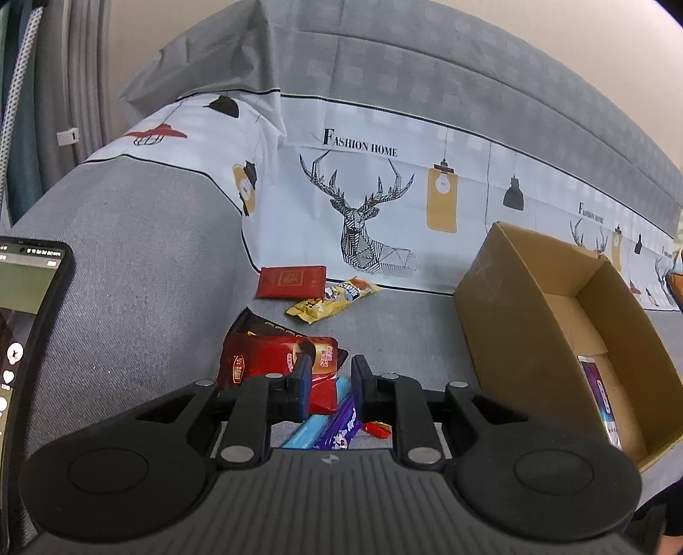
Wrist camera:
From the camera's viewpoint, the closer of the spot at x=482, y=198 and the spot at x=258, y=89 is the spot at x=258, y=89.
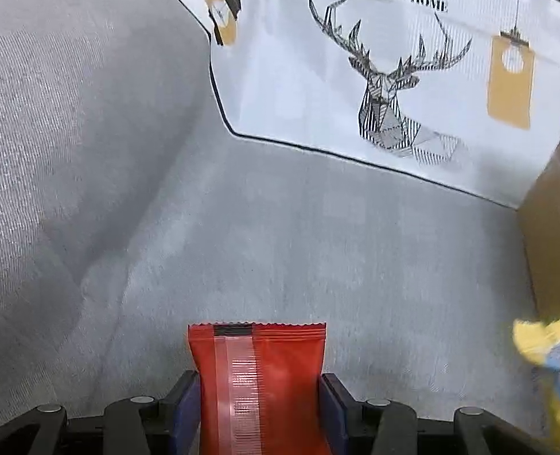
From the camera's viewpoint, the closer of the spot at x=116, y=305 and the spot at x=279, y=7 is the spot at x=116, y=305.
